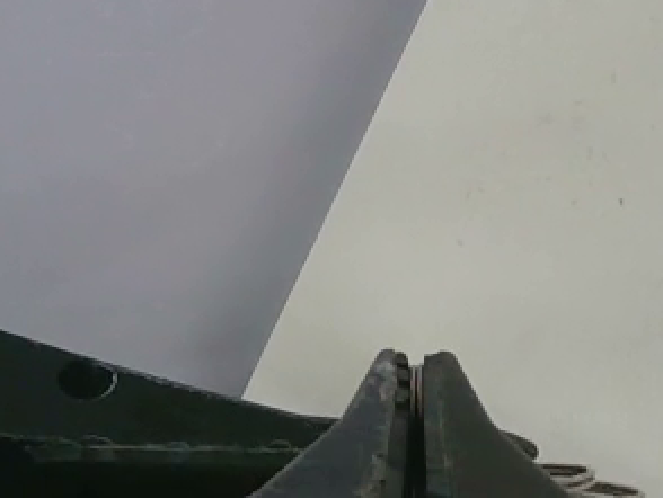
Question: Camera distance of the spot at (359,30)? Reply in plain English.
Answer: 31.7 in or so.

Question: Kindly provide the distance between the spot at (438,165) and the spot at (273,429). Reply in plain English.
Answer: My estimate is 20.4 in.

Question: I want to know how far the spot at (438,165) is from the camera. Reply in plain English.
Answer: Roughly 25.9 in from the viewpoint.

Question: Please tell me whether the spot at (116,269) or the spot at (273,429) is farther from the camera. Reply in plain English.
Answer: The spot at (116,269), I'd say.

